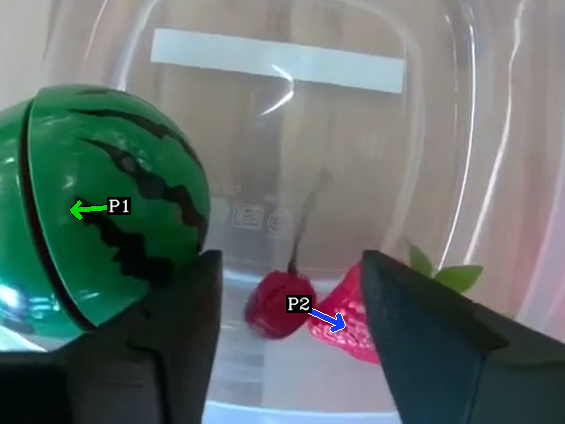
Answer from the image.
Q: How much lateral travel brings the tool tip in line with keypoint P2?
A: Right by 0.5 in
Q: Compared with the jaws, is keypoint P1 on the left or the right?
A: Left
